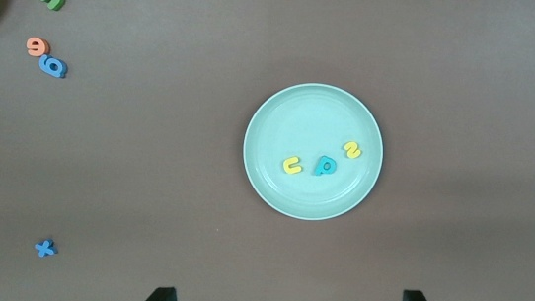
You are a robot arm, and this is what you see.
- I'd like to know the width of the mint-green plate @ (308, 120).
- 19.8 cm
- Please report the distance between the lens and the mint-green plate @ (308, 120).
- 55.4 cm
